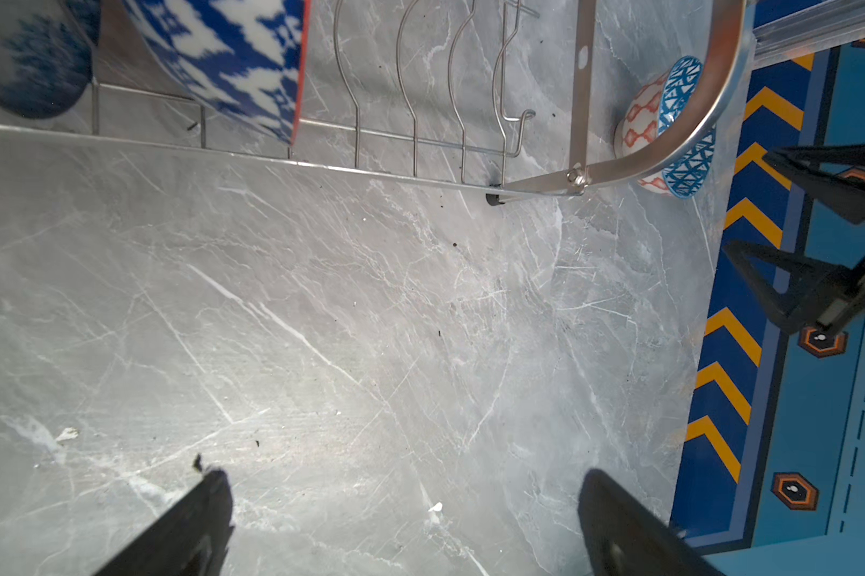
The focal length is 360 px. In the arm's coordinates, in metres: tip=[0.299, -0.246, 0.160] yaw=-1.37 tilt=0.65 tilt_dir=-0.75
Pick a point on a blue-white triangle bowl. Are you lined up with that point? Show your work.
Blue-white triangle bowl: at (690, 168)
Going straight down, the gripper lands at: (274, 352)
Offset right in the image ~ 0.402 m
Offset up in the image ~ 0.134 m
Image right, in the arm's axes = (cos(yaw), sin(yaw)) = (cos(-1.37), sin(-1.37)) = (0.199, -0.980)
Image up, in the arm's axes = (-sin(yaw), cos(yaw)) = (0.980, 0.199)
Move = offset right * image right + offset up * image up = 0.402 * (0.199, -0.980) + 0.134 * (0.980, 0.199) = (0.211, -0.367) m
Goal = tip + move = (0.299, -0.246) + (0.211, -0.367) = (0.510, -0.613) m
Length of the move = sqrt(0.211**2 + (-0.367)**2) = 0.423 m
Lined up (within 0.02 m)? 0.423 >= 0.02, so no
